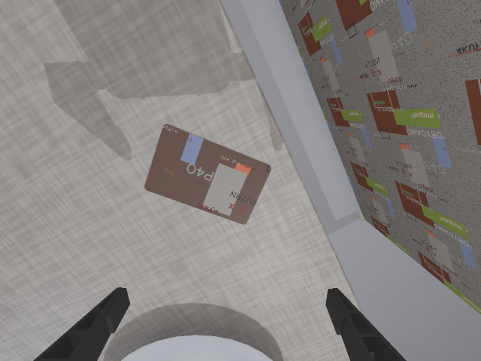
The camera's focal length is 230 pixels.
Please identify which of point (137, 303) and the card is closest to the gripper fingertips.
That's the card.
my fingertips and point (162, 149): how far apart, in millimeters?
The fingertips are 110 millimeters from point (162, 149).
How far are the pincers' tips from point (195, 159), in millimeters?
The gap is 97 millimeters.
